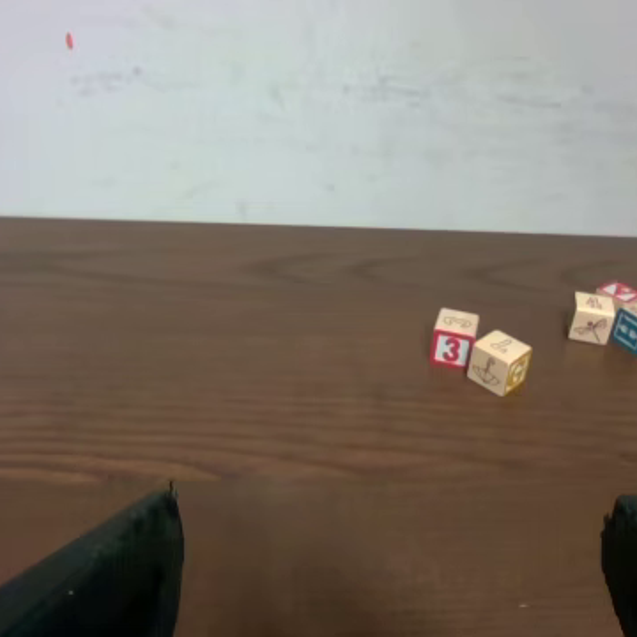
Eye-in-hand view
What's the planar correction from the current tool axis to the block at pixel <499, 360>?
69 mm to the right, then 120 mm down
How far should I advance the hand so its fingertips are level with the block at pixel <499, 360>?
260 mm
